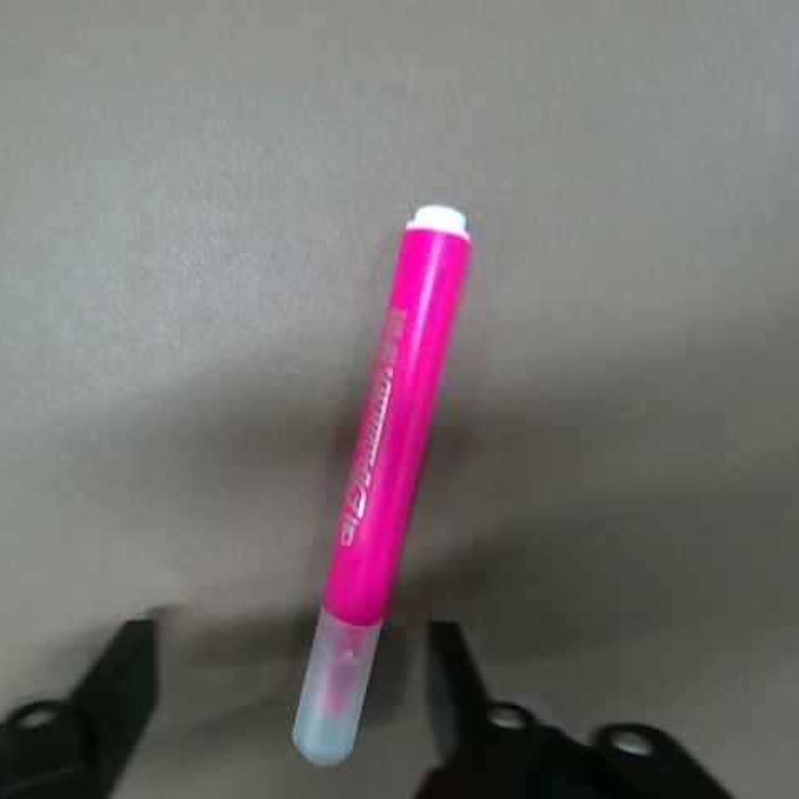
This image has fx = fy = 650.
the pink marker near x=431, y=262 from fingertips, gripper axes:
right: 1.2 in; up: 3.7 in; back: 1.0 in
